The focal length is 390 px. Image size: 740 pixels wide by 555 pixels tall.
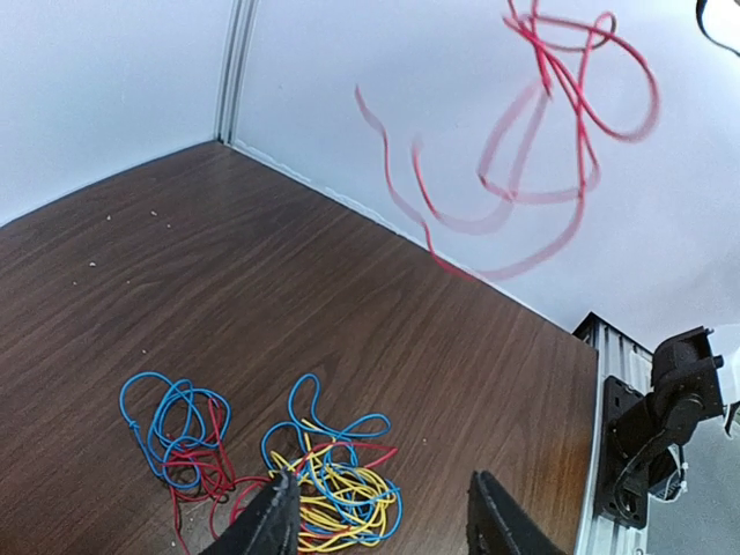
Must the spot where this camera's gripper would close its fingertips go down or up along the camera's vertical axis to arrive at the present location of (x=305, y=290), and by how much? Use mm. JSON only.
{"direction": "up", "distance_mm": 51}

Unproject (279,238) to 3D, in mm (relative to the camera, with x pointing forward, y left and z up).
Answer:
(455, 121, 61)

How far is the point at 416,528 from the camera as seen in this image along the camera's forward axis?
0.818 feet

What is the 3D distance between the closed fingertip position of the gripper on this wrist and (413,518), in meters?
0.202

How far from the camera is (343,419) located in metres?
0.305

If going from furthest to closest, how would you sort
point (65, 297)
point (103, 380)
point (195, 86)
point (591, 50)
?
1. point (195, 86)
2. point (591, 50)
3. point (65, 297)
4. point (103, 380)

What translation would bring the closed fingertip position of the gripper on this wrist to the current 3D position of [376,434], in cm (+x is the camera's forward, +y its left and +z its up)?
(20.6, 0.4, -6.4)

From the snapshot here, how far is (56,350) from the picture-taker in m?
0.253

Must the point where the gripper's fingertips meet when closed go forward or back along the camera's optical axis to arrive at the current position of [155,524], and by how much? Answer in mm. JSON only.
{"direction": "forward", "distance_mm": 103}

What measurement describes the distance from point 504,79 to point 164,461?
534mm

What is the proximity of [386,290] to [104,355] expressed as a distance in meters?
0.301

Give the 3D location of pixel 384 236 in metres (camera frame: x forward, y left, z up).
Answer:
(0.525, -0.006, 0.072)

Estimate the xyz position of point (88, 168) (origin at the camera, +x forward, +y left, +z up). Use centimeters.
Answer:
(43.8, 42.3, 17.6)

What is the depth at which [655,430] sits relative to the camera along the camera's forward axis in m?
0.296

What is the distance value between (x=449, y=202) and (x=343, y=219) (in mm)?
154

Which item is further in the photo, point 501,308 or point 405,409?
point 501,308

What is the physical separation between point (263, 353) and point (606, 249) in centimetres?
45.2

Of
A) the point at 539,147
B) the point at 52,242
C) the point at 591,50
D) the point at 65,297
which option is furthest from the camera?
the point at 539,147

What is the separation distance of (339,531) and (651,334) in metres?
0.533

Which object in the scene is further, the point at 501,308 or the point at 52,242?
the point at 501,308

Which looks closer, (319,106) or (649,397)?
(649,397)

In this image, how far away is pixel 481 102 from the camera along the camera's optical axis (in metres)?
0.455

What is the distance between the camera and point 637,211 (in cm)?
42.7

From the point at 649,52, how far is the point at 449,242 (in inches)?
15.41

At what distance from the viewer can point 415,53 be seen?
1.504ft

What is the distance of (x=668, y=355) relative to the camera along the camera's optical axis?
0.297 metres

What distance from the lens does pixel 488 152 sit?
1.591 feet
